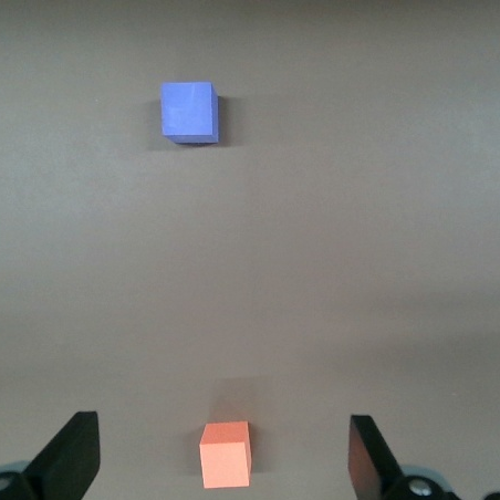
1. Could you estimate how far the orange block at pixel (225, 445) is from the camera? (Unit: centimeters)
56.3 centimeters
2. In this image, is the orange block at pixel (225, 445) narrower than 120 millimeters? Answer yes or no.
Yes
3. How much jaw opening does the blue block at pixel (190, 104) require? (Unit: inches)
2.6 inches
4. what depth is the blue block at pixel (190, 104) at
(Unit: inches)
19.7 inches
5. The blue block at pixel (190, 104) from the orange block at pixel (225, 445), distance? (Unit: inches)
17.0 inches
